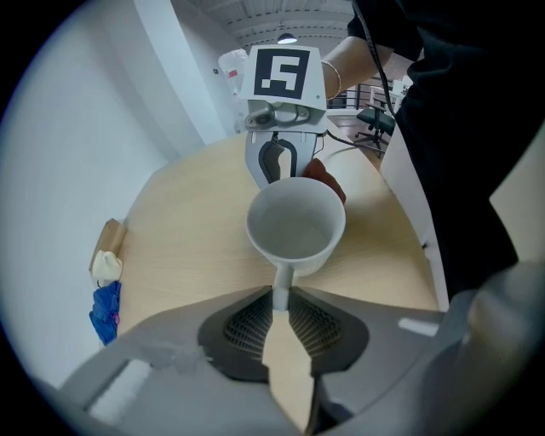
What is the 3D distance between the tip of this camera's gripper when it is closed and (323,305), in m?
0.05

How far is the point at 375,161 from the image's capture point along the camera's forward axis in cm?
123.8

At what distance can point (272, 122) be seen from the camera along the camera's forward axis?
127mm

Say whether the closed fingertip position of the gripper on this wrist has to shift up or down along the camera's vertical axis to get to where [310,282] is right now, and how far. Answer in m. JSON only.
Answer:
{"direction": "down", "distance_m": 0.034}

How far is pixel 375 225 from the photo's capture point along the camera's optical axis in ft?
0.60

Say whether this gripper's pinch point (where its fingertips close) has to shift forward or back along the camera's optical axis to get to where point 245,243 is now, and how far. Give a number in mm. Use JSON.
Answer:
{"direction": "forward", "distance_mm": 109}

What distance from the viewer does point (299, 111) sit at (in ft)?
0.38

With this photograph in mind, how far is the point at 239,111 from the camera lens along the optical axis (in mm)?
1035

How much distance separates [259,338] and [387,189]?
0.32 m

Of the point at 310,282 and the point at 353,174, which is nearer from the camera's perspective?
the point at 310,282

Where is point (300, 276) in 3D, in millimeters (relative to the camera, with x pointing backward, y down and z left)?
(-170, 81, -36)

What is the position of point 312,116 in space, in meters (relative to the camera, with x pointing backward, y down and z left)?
(-0.120, -0.117, -0.043)

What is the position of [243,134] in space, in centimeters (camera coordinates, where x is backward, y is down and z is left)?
(-49.8, -37.6, 13.9)

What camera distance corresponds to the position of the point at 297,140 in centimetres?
14.1

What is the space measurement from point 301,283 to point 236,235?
0.14 meters

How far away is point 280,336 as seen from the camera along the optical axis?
0.444 feet

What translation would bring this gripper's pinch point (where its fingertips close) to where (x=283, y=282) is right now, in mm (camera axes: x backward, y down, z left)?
(-7, 8, -1)

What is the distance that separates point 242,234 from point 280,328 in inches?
6.35

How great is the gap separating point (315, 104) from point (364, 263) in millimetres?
205

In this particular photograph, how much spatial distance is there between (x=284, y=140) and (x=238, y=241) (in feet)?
0.58

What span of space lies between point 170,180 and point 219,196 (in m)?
0.35

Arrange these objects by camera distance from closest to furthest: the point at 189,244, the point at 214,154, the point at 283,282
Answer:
the point at 283,282 < the point at 189,244 < the point at 214,154

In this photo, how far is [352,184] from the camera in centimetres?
23.4

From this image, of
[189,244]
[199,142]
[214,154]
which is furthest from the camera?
[199,142]

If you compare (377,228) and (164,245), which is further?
(164,245)

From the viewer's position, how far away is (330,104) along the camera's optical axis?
79.90 inches

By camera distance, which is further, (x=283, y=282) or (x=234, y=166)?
(x=234, y=166)
